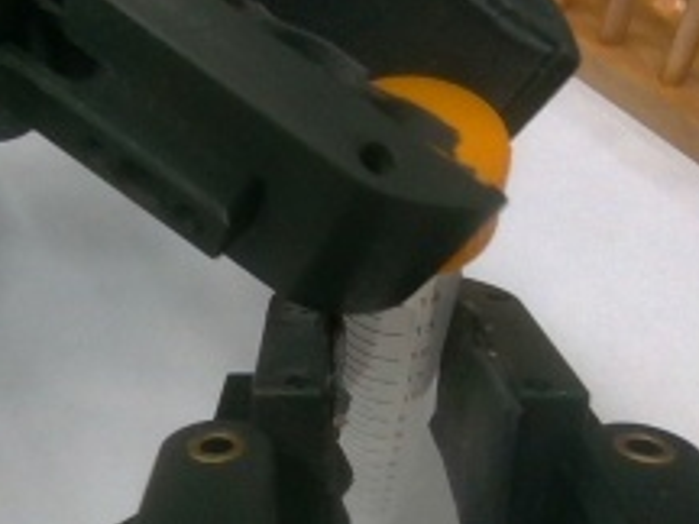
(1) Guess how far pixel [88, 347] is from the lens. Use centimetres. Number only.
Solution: 23.1
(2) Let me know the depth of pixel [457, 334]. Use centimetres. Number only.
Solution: 9.2
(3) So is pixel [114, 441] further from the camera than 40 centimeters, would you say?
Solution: no
